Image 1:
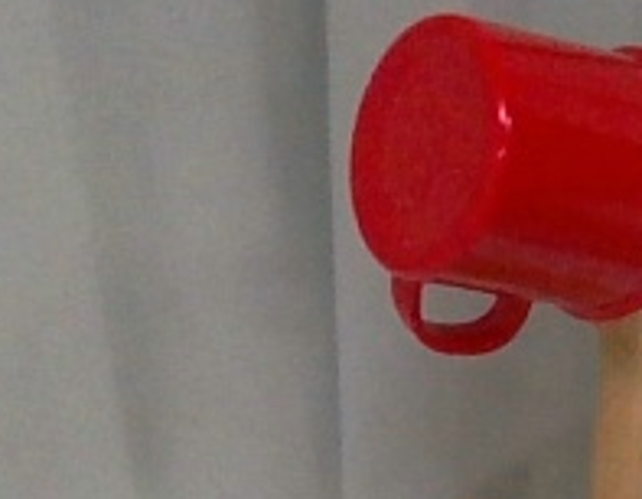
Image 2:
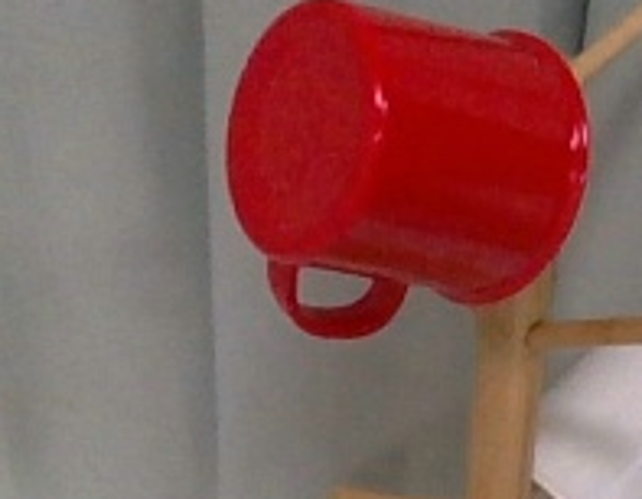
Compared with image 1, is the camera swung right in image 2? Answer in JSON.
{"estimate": "yes"}
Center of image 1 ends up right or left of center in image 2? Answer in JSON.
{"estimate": "left"}
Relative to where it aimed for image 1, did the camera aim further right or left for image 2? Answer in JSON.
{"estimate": "right"}
